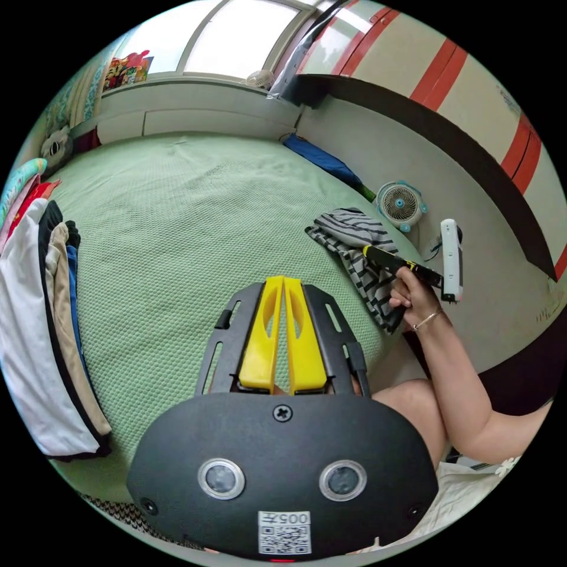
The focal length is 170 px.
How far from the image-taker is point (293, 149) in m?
1.019

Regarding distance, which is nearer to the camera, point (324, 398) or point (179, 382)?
point (324, 398)

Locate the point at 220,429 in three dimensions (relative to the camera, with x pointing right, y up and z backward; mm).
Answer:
(-22, -46, -40)

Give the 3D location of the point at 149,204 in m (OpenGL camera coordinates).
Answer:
(-0.339, 0.210, -0.296)

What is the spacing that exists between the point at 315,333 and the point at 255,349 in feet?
0.105

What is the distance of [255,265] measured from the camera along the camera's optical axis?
312 mm

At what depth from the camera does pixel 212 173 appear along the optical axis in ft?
1.509

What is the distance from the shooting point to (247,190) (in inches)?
17.87

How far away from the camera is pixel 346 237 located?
14.43 inches

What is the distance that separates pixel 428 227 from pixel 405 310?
0.928 meters

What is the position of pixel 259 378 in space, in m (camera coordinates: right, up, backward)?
(-0.011, -0.038, -0.064)

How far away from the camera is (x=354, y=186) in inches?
38.23

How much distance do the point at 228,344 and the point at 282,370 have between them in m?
0.189

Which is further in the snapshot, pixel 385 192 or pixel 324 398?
pixel 385 192

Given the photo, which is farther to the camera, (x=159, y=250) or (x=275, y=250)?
(x=275, y=250)

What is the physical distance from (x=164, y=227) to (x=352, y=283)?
1.430ft

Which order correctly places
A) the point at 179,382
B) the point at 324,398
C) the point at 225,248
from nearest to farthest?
the point at 324,398 → the point at 179,382 → the point at 225,248

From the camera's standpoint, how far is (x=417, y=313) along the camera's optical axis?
23.6 centimetres

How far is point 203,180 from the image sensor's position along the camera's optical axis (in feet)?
1.382

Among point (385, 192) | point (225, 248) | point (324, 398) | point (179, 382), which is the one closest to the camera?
point (324, 398)

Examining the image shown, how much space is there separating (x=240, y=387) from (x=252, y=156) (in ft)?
3.119

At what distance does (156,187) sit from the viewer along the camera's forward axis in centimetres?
33.6

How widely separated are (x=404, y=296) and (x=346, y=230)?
211mm
